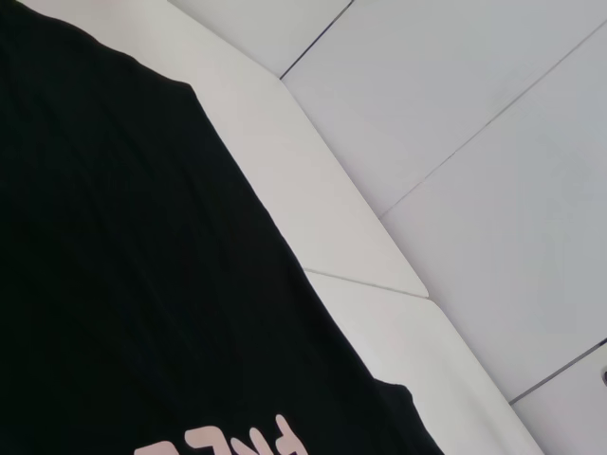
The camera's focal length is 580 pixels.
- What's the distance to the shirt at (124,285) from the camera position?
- Roughly 39.6 cm from the viewpoint.
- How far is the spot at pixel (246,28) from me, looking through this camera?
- Around 109.6 cm.
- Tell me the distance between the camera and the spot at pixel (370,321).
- 69.1 cm, roughly.
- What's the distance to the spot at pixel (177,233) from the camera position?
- Estimated at 49.0 cm.
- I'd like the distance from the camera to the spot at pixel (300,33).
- Approximately 116.2 cm.
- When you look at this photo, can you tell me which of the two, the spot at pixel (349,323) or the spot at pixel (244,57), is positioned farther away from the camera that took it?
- That's the spot at pixel (244,57).
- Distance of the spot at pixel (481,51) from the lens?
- 99.4 cm.
